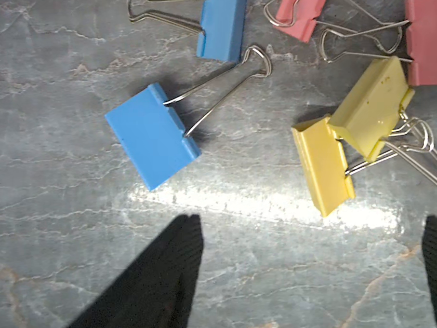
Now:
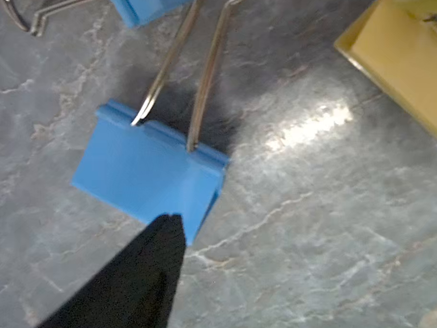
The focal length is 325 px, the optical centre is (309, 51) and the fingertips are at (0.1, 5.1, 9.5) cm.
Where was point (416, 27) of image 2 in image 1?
[331, 140]
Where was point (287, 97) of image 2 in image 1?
[250, 139]
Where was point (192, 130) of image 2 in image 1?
[192, 126]
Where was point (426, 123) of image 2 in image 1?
[313, 192]
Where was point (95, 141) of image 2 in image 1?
[135, 99]
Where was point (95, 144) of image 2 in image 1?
[135, 102]
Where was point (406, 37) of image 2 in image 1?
[325, 142]
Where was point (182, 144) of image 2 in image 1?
[182, 130]
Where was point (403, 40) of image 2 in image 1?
[323, 143]
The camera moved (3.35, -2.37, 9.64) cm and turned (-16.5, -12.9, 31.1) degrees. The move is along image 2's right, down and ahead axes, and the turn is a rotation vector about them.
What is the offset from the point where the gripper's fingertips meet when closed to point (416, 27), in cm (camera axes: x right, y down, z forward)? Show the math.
In image 1: (331, 140)
Lens distortion: small, but non-square pixels can throw off triangulation
Estimated depth ~ 9.7 cm
Right of the camera = (x - centre x) * depth / focal length = (416 - 309) * 9.7 / 325 = 3.2 cm
Down from the camera = (y - centre y) * depth / focal length = (27 - 51) * 9.7 / 325 = -0.7 cm
Offset = (right, down, depth) - fingertips = (3.2, -0.7, 9.7) - (0.1, 5.1, 9.5) = (3.1, -5.8, 0.2) cm
Between the fingers? no
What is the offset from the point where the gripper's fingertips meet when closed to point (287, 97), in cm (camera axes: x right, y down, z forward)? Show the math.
In image 1: (250, 139)
Lens distortion: small
Without the rotation = (250, 139) rotated by (16.5, 12.9, -31.1) degrees = (349, 45)
Shift in x = 349 - 287 = 62 px
Pixels from centre = 349 - 309 = 40 px
Depth = (focal length * move right - pixels from centre * move ahead) / shift = (325 * 3.35 - 40 * 9.64) / 62 = (1088.75 - 385.6) / 62 = 703.15 / 62 = 11.3 cm
Right of the camera = (x - centre x) * depth / focal length = (287 - 309) * 11.3 / 325 = -0.8 cm
Down from the camera = (y - centre y) * depth / focal length = (97 - 51) * 11.3 / 325 = 1.6 cm
Offset = (right, down, depth) - fingertips = (-0.8, 1.6, 11.3) - (0.1, 5.1, 9.5) = (-0.9, -3.5, 1.8) cm
Between the fingers? no
